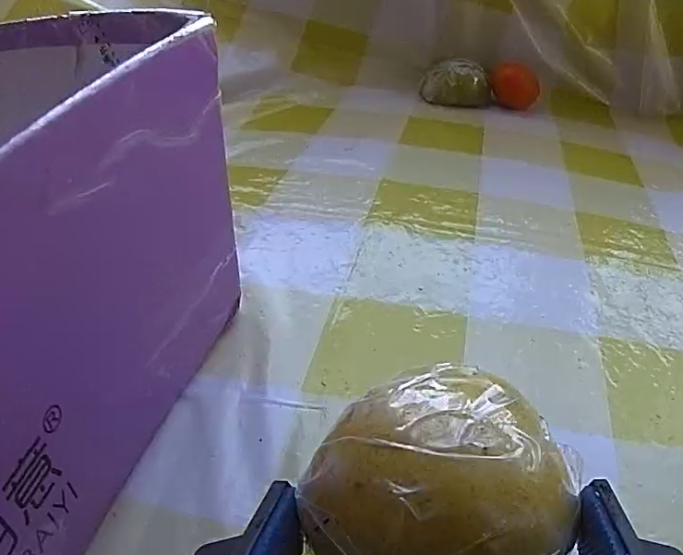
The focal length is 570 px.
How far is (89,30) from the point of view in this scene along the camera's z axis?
20.8cm

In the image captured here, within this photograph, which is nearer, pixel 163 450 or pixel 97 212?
pixel 97 212

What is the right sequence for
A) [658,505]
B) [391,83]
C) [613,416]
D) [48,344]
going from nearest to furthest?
[48,344] < [658,505] < [613,416] < [391,83]

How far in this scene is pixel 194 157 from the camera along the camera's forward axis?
0.174 metres

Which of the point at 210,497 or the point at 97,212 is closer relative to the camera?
the point at 97,212

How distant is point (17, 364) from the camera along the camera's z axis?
11.0 centimetres

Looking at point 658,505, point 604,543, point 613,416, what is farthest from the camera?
point 613,416

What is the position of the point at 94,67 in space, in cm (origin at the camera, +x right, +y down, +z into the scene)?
(-10.7, -9.0, 21.4)

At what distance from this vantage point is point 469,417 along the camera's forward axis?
0.354ft

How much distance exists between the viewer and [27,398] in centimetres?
11.5

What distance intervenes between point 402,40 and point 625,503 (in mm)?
428

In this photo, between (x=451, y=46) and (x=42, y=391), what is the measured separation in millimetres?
449

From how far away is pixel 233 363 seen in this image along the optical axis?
214 mm

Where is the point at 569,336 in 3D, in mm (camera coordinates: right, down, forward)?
(96, 24, 227)

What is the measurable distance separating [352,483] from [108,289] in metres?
0.082

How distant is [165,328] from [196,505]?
0.186 ft

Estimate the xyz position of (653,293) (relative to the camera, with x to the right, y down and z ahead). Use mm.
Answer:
(153, 5, 253)

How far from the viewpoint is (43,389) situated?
0.121 meters

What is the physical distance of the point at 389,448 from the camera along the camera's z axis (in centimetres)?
10.4

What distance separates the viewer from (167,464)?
0.177m

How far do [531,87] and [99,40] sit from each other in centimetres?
34.8

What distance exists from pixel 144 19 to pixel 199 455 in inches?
6.24
